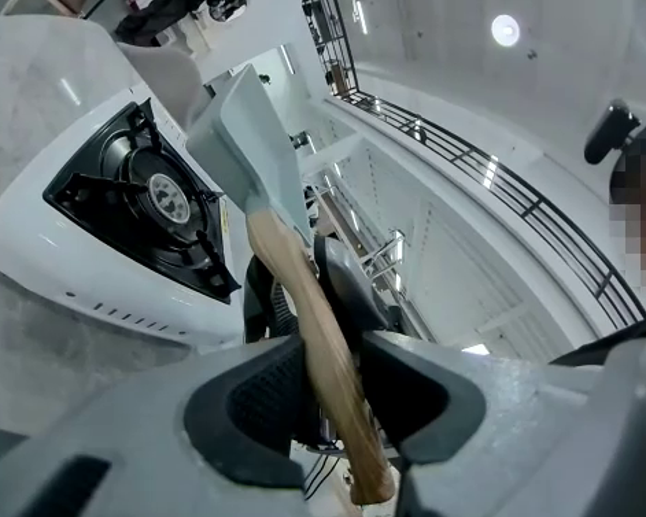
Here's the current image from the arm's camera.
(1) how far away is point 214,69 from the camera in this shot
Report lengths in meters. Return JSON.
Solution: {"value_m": 1.99}
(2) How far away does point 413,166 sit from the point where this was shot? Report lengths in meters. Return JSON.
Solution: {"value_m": 2.23}
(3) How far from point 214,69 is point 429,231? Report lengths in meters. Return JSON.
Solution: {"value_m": 3.89}
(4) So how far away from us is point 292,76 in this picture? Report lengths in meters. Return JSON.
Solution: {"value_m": 3.70}
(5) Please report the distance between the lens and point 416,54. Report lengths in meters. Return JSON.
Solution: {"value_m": 3.40}
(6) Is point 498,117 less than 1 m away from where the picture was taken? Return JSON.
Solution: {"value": false}
